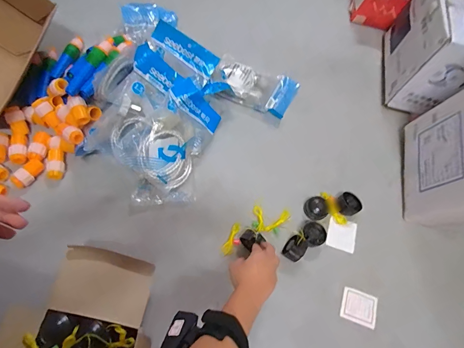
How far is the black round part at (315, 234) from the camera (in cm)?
64.3
